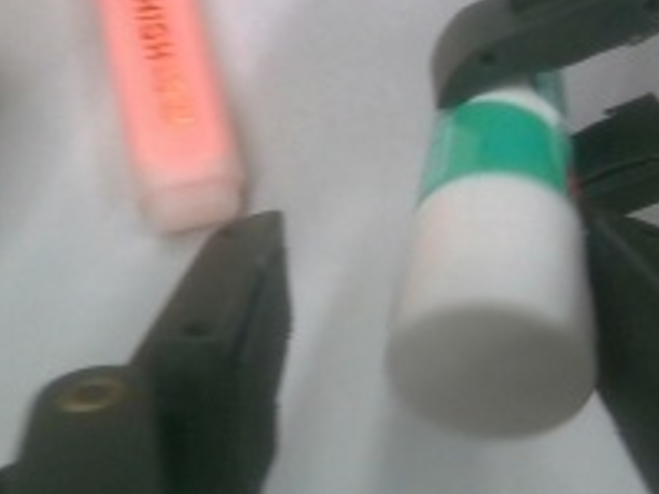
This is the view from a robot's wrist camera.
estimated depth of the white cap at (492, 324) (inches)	3.1
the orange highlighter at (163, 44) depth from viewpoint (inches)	6.8
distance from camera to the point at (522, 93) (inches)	4.9
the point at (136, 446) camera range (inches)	2.5
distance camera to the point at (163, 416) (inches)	2.9
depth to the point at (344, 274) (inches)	6.9
